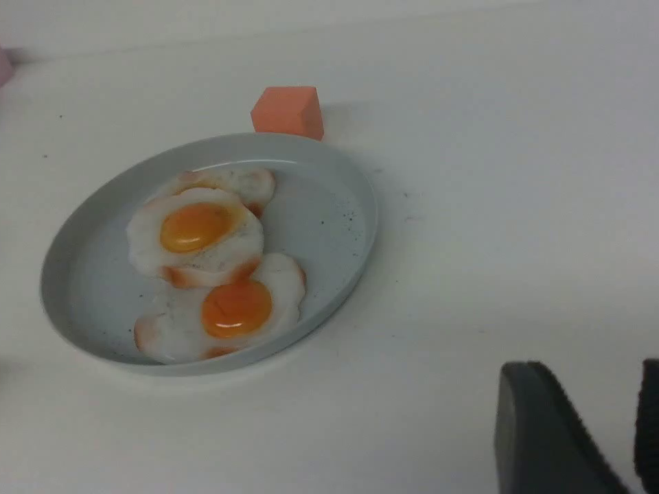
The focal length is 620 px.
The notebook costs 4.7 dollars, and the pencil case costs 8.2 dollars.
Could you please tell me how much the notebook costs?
4.7 dollars
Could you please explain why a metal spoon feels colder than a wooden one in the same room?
Metal conducts heat away from your hand faster than wood does.
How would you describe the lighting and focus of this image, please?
Soft, slightly dim light; fairly clear focus
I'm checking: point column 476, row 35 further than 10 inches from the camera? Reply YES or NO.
YES.
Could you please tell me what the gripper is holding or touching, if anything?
Nothing that can be seen
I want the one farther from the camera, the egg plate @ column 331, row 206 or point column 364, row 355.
The egg plate @ column 331, row 206 is the more distant one.
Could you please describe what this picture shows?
A grey plate with what look like toy fried eggs sits on a white surface beside a small orange block, with dark gripper fingers at the lower right.
